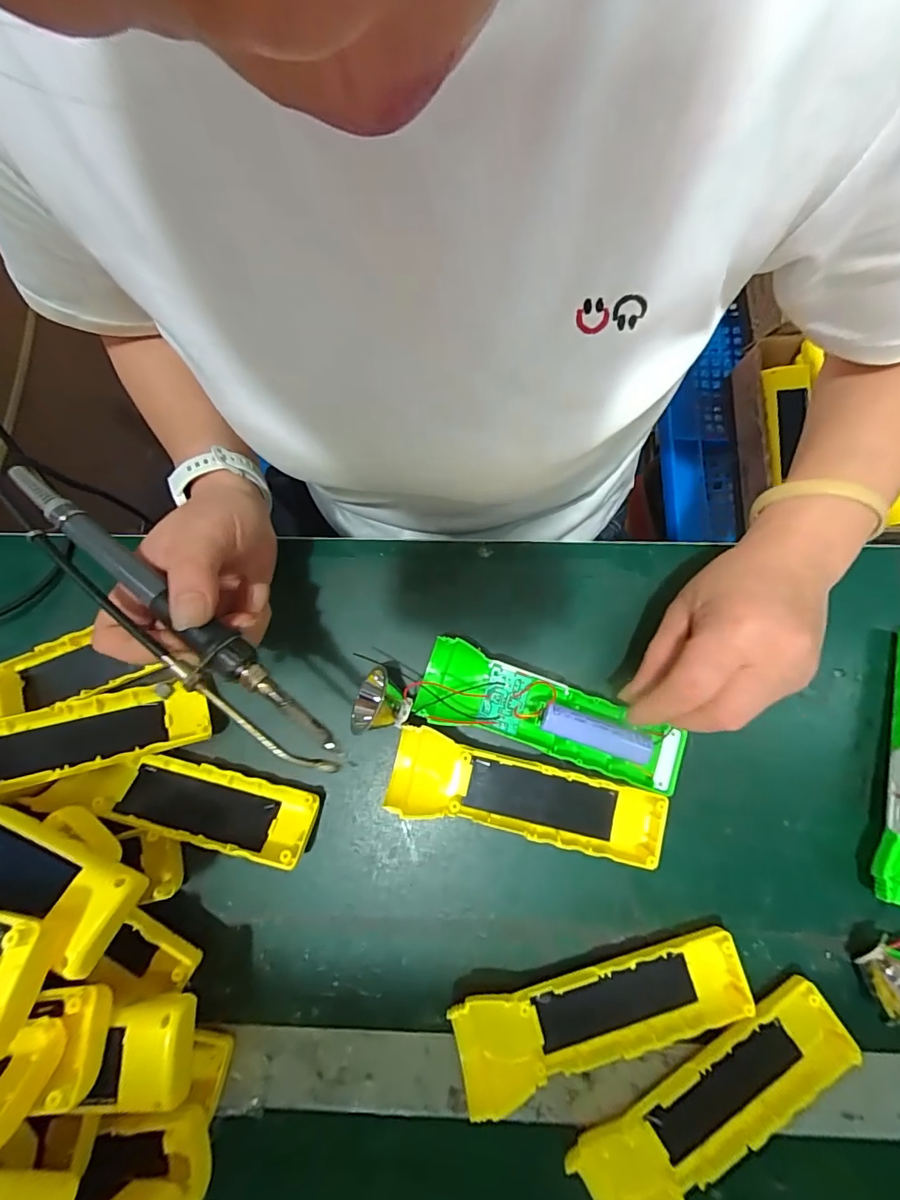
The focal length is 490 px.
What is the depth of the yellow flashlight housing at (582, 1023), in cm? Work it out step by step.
Edges: (460, 1065), (747, 981)
Real size ≈ 16.7 cm
Size in pixels = √((747 - 460)² + (1065 - 981)²) = 299 px
Depth = focal length · real size / size in pixels = 490 · 16.7 / 299 = 27.4 cm
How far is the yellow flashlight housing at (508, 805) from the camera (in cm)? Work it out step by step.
Edges: (391, 769), (665, 828)
Real size ≈ 17.1 cm
Size in pixels = √((665 - 391)² + (828 - 769)²) = 280 px
Depth = focal length · real size / size in pixels = 490 · 17.1 / 280 = 29.9 cm
